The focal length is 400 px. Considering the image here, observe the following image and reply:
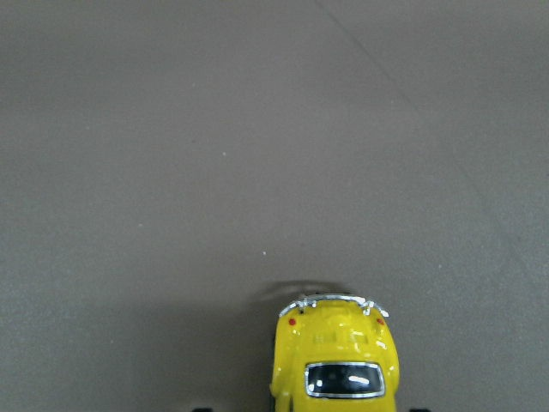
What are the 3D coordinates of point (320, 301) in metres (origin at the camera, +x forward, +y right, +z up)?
(0.154, 0.018, -0.038)

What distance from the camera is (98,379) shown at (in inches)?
6.59

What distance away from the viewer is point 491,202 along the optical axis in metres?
0.17

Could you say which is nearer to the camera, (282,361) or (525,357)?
(282,361)

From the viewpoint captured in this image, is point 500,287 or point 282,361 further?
point 500,287

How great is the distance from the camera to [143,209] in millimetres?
168

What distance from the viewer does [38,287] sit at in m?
0.17

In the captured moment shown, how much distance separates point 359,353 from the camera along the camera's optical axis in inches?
5.42

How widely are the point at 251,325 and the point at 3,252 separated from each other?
4.31 inches

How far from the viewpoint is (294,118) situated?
17.0cm

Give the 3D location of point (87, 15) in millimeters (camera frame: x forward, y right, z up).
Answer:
(167, -79, 80)

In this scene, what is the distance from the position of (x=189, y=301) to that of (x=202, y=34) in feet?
0.37

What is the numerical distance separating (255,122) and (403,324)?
0.11 meters

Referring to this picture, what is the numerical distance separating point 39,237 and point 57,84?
65 millimetres

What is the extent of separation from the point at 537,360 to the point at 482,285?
42 mm

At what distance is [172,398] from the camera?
0.17m

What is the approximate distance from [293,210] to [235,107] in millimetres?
51

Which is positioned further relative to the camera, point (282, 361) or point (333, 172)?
point (333, 172)

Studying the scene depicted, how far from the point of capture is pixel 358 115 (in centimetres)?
17.1

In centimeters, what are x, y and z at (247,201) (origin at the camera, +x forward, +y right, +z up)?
(16.9, -1.2, 0.1)

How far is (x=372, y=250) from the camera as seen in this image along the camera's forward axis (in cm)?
17.1
